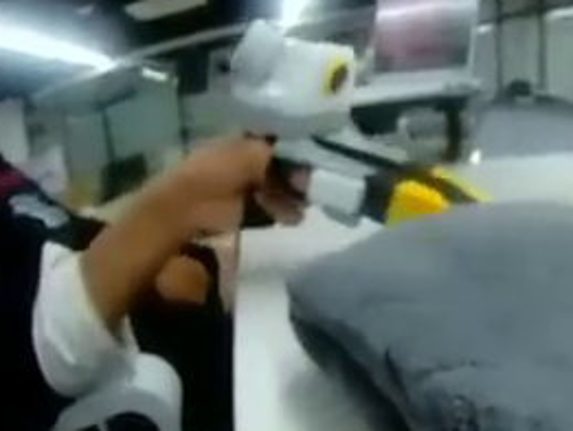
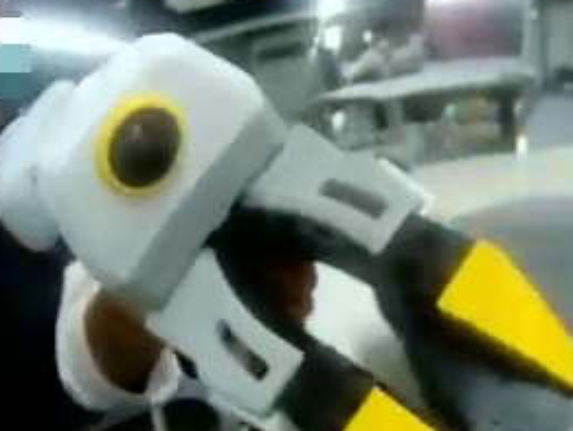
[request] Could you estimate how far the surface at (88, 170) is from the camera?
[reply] ~11.9 centimeters
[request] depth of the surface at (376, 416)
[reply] ~9.5 centimeters
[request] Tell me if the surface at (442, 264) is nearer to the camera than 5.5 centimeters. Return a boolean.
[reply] False
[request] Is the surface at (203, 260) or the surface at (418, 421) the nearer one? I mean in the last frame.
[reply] The surface at (418, 421)
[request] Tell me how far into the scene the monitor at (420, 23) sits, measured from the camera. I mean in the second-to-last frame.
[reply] ~79.5 centimeters
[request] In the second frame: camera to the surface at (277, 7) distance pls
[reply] ~476.1 centimeters
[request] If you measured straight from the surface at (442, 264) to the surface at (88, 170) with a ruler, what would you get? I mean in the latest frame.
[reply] ~9.7 centimeters
